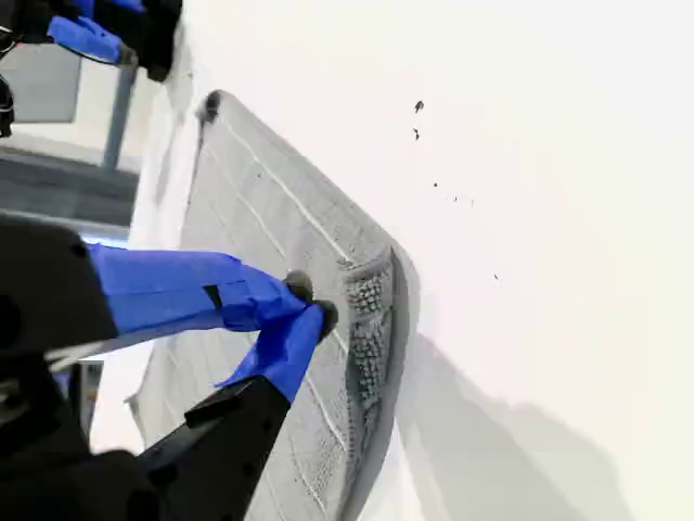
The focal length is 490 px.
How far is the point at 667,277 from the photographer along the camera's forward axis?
0.088 meters

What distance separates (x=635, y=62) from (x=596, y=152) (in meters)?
0.018

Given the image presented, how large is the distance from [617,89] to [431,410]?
87 millimetres

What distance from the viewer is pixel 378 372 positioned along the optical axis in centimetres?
14.8

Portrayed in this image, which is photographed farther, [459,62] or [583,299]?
[459,62]

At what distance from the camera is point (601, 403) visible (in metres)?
0.095

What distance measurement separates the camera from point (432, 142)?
145mm

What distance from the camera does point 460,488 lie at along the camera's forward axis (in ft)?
0.394

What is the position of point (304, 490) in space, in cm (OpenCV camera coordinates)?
(-1.7, 8.2, 17.5)

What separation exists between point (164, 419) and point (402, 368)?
0.855 ft

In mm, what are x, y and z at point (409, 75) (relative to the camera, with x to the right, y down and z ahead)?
(19, -59, 158)

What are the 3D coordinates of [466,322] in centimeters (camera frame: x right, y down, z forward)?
(3.0, 1.6, 12.5)

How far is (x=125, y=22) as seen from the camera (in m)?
0.512

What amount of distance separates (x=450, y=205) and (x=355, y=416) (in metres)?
0.070

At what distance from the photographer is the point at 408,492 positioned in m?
0.135

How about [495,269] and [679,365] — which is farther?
[495,269]

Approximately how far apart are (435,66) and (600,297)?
86 millimetres

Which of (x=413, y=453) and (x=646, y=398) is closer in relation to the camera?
(x=646, y=398)

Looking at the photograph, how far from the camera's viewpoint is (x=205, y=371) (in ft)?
0.939

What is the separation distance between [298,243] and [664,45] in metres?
0.139

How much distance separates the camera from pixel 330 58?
0.206 m
